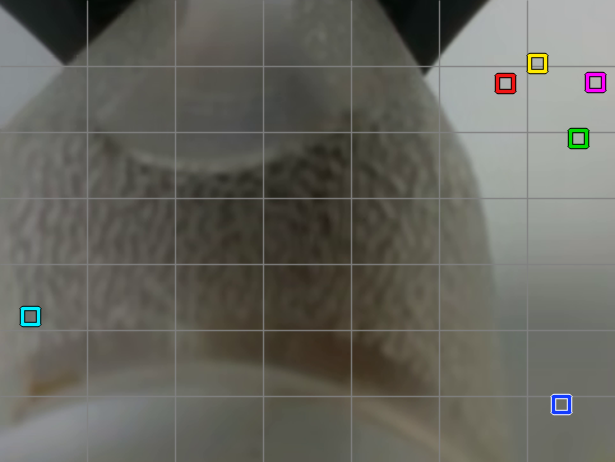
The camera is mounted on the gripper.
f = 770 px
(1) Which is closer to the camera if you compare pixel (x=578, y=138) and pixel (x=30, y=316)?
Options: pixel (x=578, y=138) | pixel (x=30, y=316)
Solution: pixel (x=578, y=138)
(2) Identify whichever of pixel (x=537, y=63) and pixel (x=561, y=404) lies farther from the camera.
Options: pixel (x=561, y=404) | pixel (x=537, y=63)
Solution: pixel (x=537, y=63)
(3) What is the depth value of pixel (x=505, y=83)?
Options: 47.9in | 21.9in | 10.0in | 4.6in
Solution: 10.0in
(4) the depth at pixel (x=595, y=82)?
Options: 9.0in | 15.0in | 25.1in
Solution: 9.0in
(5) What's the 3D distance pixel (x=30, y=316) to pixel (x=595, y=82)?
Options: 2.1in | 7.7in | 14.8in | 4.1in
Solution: 7.7in
